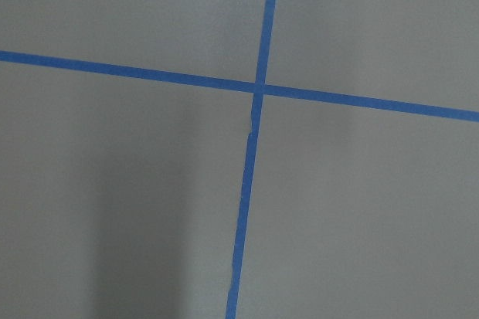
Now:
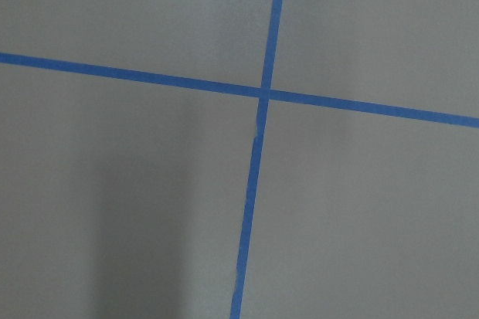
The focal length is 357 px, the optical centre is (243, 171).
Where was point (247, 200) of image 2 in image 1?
[242, 196]
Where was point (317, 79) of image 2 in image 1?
[313, 74]
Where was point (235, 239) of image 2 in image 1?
[230, 236]
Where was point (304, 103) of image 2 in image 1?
[300, 97]
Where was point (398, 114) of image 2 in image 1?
[395, 108]
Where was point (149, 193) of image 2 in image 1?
[143, 190]
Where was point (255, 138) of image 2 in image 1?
[250, 134]
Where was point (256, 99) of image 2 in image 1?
[251, 94]
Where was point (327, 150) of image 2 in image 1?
[323, 145]
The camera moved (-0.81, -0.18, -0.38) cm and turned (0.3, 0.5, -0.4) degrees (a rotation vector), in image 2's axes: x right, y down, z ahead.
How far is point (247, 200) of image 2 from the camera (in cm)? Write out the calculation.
Same point in image 1: (242, 196)
Lens distortion: small
Corrected for the turn = (242, 196) rotated by (-0.3, -0.5, 0.4) degrees = (239, 198)
Parallax in x = 239 - 247 = -8 px, too small to triangulate
Depth by eye ~ 36.0 cm
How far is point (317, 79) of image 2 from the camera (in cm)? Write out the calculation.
Same point in image 1: (313, 74)
Lens distortion: small
Corrected for the turn = (313, 74) rotated by (-0.3, -0.5, 0.4) degrees = (310, 77)
Parallax in x = 310 - 317 = -7 px, too small to triangulate
Depth by eye ~ 36.3 cm
